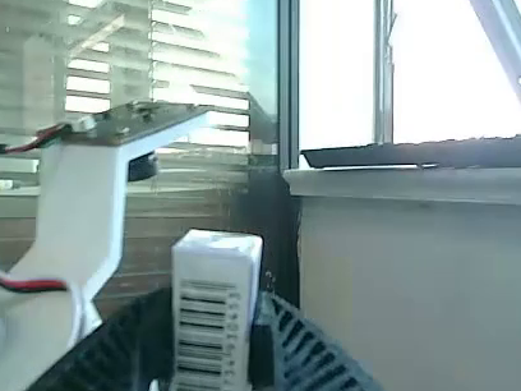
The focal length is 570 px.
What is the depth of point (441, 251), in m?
0.568
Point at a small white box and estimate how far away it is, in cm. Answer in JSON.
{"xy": [211, 362], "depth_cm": 11.8}
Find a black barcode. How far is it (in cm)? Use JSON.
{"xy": [196, 339], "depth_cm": 11.8}
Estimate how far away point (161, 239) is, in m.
0.708
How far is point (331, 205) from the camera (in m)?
0.708
